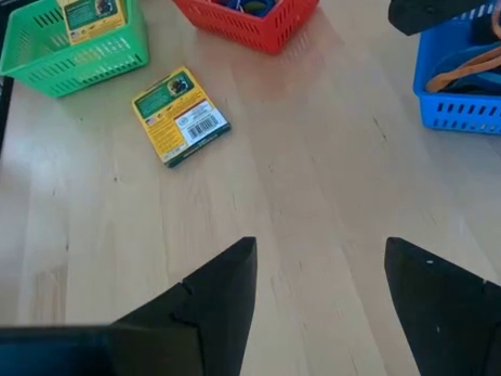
**Question:** Is the green tray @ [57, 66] sitting left or right of the fingertips?
1: right
2: left
**Answer:** 2

**Question:** distance camera the green tray
1: 98 cm
2: 60 cm
3: 37 cm
4: 158 cm
**Answer:** 3

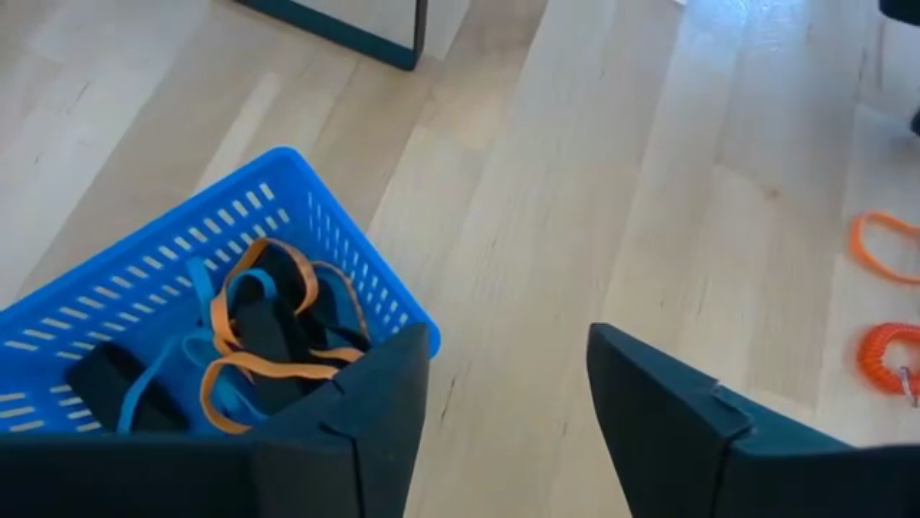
**Question:** Is the blue plastic tray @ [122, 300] sitting left or right of the fingertips?
1: right
2: left
**Answer:** 2

**Question:** distance camera the blue plastic tray
1: 59 cm
2: 101 cm
3: 20 cm
4: 35 cm
**Answer:** 3

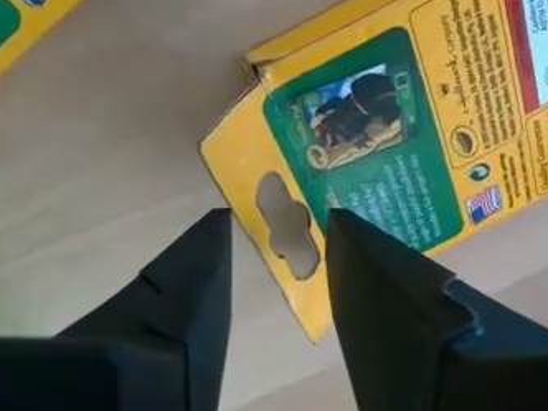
**Question:** Is the small yellow-green cardboard box @ [484, 78] sitting left or right of the fingertips?
1: right
2: left
**Answer:** 1

**Question:** distance camera the small yellow-green cardboard box @ [484, 78]
1: 11 cm
2: 6 cm
3: 3 cm
**Answer:** 1

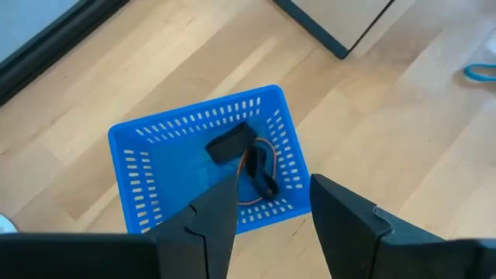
**Question:** Is the small blue slotted plastic tray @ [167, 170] sitting left or right of the fingertips?
1: left
2: right
**Answer:** 1

**Question:** distance camera the small blue slotted plastic tray
1: 37 cm
2: 26 cm
**Answer:** 2

